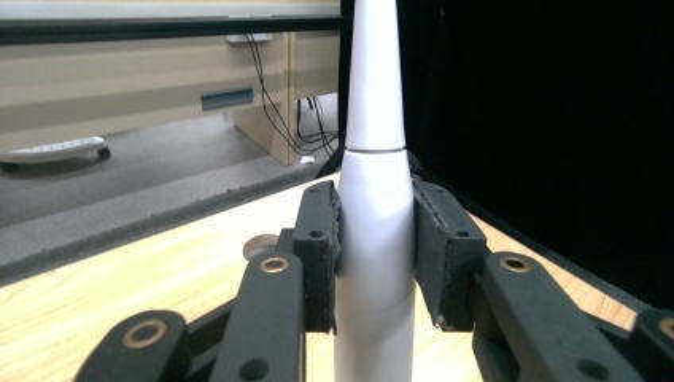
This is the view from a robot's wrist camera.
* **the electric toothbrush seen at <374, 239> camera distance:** 0.10 m
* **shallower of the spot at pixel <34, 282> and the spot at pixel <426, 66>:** the spot at pixel <34, 282>
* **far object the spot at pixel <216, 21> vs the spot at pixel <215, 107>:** the spot at pixel <215, 107>
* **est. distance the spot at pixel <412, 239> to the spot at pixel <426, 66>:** 0.92 m
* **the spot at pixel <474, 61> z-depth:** 0.81 m
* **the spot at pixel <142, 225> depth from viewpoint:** 1.29 m
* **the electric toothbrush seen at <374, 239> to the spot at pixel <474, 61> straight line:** 0.84 m
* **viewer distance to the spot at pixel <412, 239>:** 0.11 m
